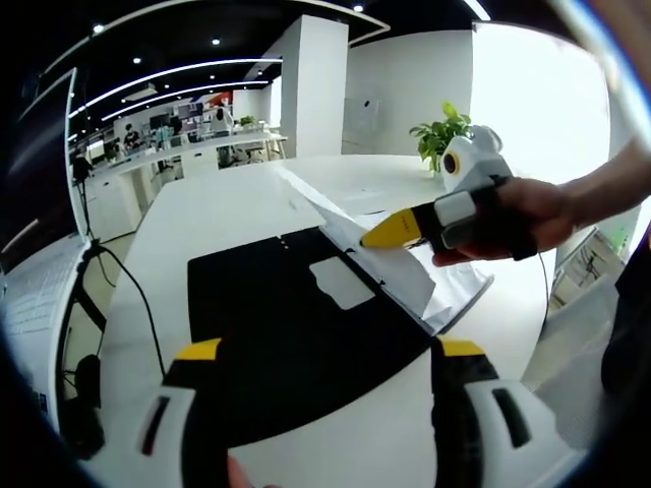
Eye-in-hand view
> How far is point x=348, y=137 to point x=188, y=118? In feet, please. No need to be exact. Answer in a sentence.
The direct distance between point x=348, y=137 and point x=188, y=118 works out to 12 ft.
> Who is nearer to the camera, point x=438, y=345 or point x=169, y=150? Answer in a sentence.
Of point x=438, y=345 and point x=169, y=150, the lower depth value goes to point x=438, y=345.
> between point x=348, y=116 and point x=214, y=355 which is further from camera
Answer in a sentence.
Between point x=348, y=116 and point x=214, y=355, the one lying at greater depth is point x=348, y=116.
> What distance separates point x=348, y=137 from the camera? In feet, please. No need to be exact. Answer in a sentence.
Seen from the camera, point x=348, y=137 lies at a depth of 11 ft.
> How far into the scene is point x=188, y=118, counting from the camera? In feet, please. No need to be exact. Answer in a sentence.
The depth at point x=188, y=118 is 11 ft.
